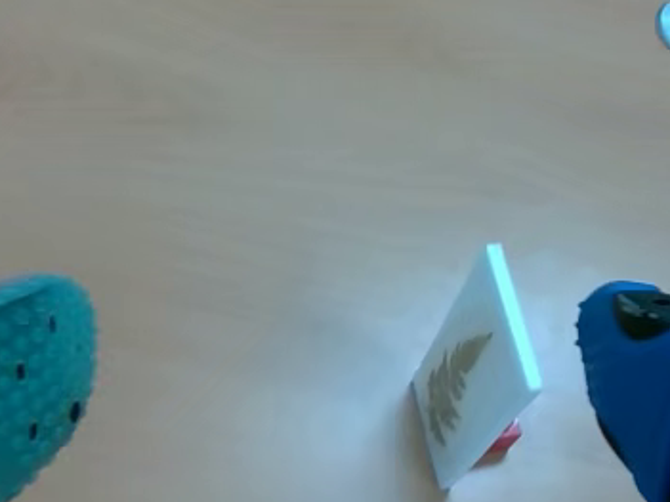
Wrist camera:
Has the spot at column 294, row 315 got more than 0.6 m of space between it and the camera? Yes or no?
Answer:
No.
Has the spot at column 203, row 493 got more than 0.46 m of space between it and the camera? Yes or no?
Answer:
No.
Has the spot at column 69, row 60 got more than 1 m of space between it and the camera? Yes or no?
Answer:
No.
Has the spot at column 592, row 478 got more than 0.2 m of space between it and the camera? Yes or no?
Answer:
Yes.
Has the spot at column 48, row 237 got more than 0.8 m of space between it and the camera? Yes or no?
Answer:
No.
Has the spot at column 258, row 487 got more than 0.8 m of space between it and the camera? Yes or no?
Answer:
No.
